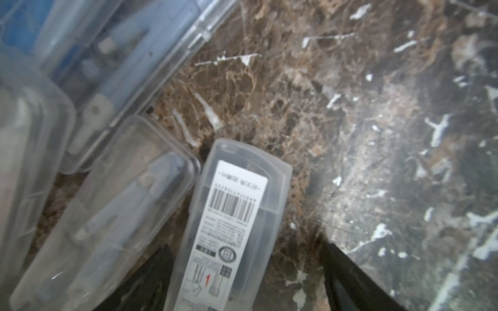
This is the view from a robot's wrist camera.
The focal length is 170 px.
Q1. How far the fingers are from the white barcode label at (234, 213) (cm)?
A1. 2.9

